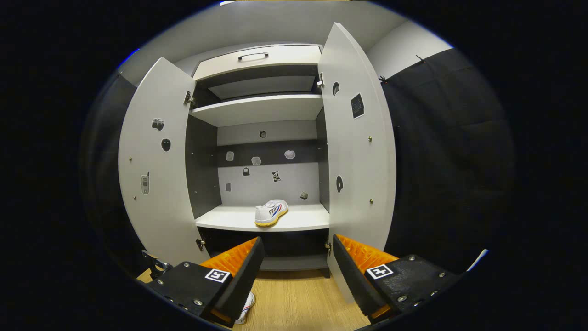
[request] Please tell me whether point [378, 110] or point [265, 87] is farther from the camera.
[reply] Point [265, 87].
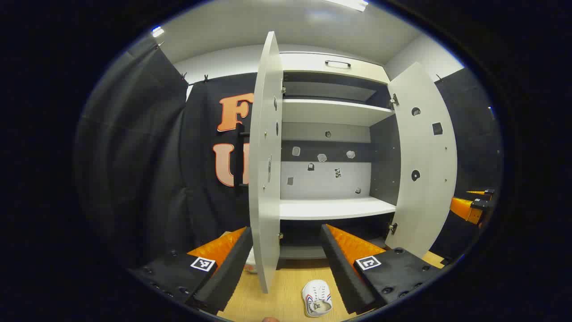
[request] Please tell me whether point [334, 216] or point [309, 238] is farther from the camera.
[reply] Point [309, 238].
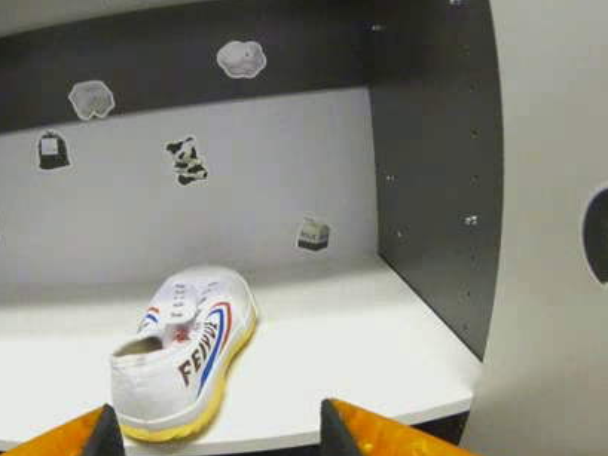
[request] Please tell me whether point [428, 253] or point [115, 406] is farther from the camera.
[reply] Point [428, 253].
